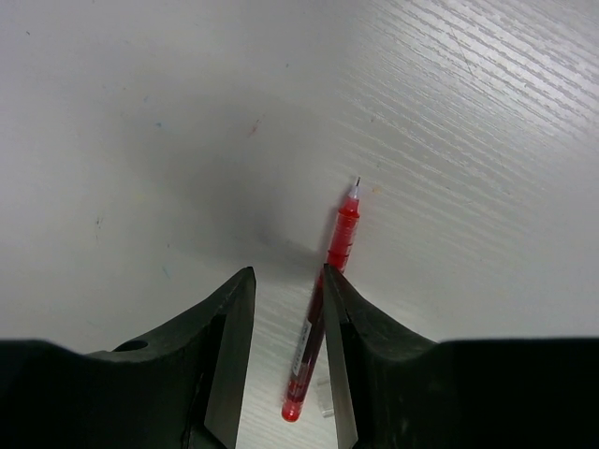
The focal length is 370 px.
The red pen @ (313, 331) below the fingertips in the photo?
Yes
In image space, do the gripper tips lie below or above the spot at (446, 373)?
Above
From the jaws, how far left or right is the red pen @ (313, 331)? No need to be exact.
Right 0.01 metres
